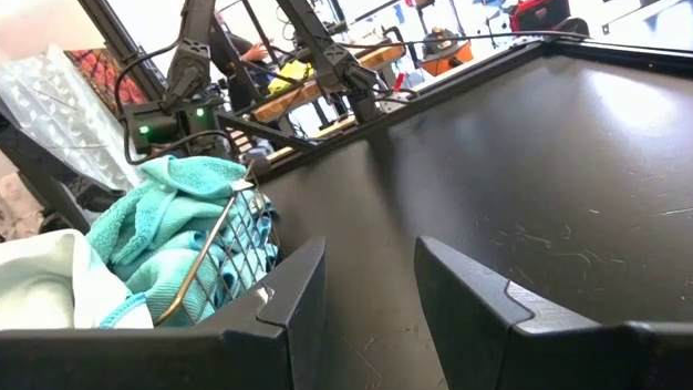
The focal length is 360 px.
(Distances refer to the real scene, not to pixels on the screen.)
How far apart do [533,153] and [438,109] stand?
0.303 metres

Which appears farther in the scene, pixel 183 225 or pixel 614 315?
pixel 183 225

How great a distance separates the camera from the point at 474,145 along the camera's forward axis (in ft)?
1.618

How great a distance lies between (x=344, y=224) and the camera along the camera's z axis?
18.45 inches

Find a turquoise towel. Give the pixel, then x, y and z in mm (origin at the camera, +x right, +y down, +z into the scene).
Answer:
[175, 236], at (-144, 35, 303)

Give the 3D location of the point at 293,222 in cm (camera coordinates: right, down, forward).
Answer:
(-7.9, 4.1, 54.7)

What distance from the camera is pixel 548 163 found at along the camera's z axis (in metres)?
0.384

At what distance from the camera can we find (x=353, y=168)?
2.044 feet

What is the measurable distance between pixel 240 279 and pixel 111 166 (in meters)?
3.724

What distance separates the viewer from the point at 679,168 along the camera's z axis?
0.966ft

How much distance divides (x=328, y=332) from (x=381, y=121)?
1.666 feet

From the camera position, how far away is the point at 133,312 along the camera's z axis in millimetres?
201

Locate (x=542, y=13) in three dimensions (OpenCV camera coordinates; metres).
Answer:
(1.876, -1.727, 3.385)

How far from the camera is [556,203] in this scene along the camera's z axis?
1.065 ft

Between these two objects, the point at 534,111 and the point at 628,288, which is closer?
the point at 628,288

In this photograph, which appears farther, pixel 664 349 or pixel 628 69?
pixel 628 69

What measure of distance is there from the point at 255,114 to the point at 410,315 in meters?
1.721

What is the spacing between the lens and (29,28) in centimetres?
331.4
